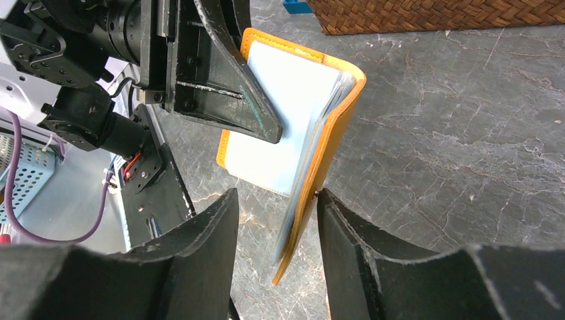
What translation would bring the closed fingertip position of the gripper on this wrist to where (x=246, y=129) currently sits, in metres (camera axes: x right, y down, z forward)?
(-0.022, -0.037, 0.042)

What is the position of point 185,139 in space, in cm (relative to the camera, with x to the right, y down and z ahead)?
(-14.7, -3.4, 44.2)

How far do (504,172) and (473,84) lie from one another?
0.08 m

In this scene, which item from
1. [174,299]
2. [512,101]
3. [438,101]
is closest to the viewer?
[174,299]

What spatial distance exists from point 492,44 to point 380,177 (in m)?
0.14

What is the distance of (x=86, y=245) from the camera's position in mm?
480

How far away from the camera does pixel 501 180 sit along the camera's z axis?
0.20 metres

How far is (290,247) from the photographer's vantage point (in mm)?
143

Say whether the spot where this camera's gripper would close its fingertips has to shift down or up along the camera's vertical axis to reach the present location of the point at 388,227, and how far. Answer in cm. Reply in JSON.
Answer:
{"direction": "down", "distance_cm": 3.7}

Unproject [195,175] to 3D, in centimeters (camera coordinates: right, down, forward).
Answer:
(-11.8, 1.9, 39.6)

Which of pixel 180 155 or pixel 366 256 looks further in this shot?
pixel 180 155

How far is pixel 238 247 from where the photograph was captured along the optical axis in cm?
31.0

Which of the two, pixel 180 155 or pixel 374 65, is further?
pixel 180 155

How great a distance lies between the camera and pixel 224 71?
0.628ft

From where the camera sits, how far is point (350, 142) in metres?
0.28

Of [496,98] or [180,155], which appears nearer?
[496,98]

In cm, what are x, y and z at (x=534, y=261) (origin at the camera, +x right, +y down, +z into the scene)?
(2.9, 1.2, 3.3)

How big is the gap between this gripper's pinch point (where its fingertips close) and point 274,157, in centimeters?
5.1

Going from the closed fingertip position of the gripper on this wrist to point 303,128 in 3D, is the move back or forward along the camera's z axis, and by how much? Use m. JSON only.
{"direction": "forward", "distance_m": 0.032}

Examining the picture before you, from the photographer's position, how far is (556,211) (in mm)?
181

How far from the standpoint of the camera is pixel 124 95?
2.042 ft

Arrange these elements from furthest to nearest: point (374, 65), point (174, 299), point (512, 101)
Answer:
point (374, 65) → point (512, 101) → point (174, 299)

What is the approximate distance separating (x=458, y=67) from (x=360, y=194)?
0.14 metres

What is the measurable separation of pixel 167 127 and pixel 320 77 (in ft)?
1.27

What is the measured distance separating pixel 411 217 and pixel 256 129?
140mm

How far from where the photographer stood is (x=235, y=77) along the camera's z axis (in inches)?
7.40

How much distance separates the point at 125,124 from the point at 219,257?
17.36 inches
